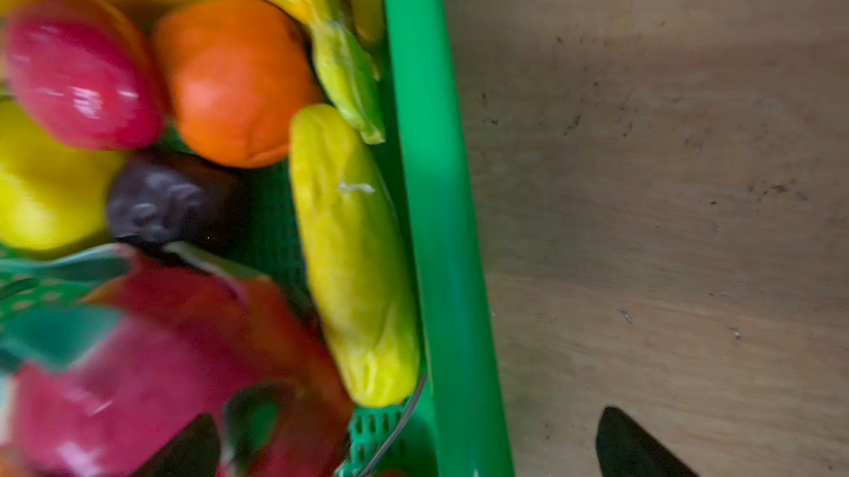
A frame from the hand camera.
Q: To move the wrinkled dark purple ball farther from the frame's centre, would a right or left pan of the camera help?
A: Right
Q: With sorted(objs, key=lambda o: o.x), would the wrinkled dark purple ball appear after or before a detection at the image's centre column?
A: Before
